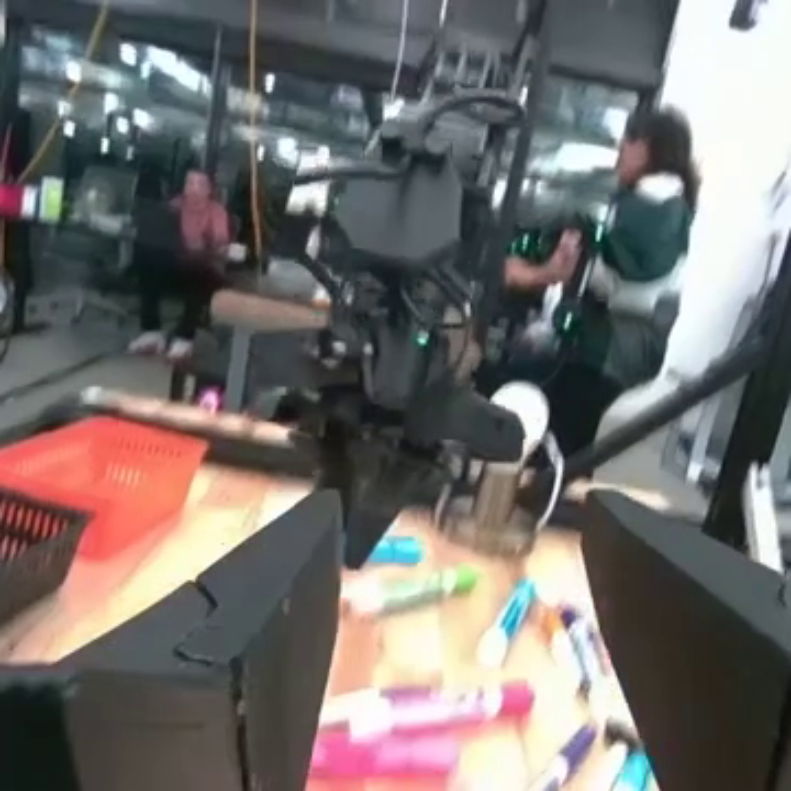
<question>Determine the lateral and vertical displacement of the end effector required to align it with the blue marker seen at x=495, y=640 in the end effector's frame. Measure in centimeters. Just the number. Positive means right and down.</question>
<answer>(+5.3, +27.5)</answer>
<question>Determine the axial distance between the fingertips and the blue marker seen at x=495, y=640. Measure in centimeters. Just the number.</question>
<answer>32.0</answer>
